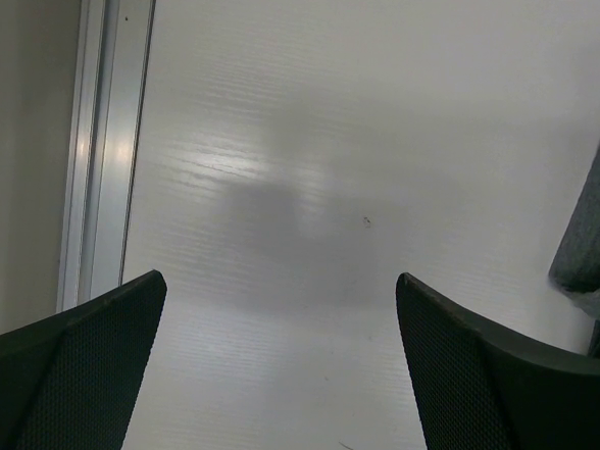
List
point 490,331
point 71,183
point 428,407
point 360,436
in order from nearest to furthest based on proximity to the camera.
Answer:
point 490,331, point 428,407, point 71,183, point 360,436

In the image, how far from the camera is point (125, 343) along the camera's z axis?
11.3 centimetres

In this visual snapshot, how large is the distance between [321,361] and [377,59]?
206mm

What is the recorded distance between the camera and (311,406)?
0.288m

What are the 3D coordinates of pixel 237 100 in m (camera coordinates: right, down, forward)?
(-0.040, -0.079, 0.255)

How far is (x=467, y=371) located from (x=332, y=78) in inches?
8.28

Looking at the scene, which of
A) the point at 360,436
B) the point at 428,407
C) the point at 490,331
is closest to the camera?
the point at 490,331

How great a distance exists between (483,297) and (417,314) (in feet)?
0.609

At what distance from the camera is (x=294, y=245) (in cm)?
27.0

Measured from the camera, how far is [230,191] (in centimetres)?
26.3

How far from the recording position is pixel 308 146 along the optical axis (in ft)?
0.856

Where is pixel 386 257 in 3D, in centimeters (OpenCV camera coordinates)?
(5.9, 2.2, 27.4)

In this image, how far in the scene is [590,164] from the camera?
270 millimetres

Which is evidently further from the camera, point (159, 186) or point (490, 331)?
point (159, 186)

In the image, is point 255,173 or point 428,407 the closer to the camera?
point 428,407

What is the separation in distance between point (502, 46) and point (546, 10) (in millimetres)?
33

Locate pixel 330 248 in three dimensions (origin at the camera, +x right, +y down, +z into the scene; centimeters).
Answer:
(2.0, 1.6, 27.1)

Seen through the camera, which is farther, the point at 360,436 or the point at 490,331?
the point at 360,436

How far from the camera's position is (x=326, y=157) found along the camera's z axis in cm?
26.2

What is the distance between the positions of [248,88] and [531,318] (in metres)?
0.252

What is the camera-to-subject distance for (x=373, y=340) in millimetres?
282

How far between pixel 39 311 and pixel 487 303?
1.021 ft

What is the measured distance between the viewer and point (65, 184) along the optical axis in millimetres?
264
